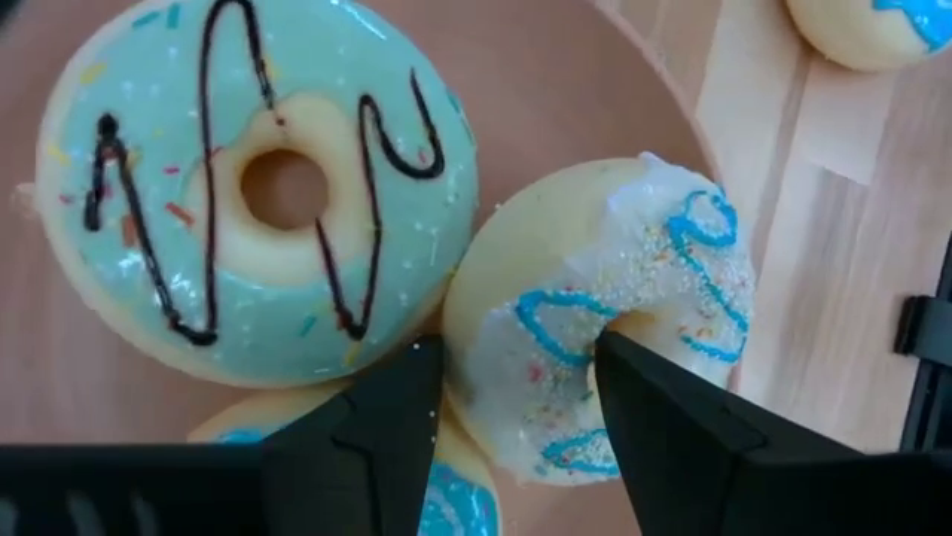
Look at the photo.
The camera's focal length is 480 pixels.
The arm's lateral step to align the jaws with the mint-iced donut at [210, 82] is 6 centimeters to the left.
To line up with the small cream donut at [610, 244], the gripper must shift right.
